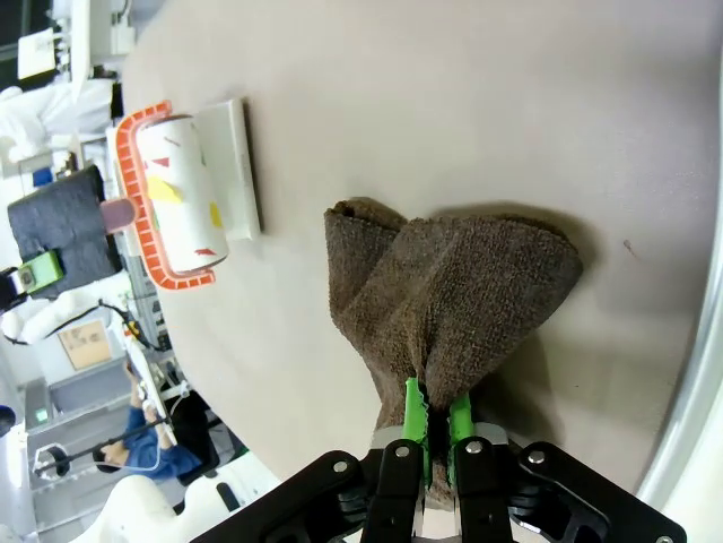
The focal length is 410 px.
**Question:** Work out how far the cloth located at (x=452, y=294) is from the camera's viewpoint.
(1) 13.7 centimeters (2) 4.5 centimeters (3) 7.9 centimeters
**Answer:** 1

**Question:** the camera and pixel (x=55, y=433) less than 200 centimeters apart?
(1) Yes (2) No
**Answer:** 2

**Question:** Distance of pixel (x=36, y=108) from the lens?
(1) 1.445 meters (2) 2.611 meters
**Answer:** 1

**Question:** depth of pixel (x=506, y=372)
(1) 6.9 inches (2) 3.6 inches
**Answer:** 1

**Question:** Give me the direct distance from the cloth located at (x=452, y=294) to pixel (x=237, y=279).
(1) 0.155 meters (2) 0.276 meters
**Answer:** 2

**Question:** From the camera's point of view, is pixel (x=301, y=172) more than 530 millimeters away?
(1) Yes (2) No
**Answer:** 2

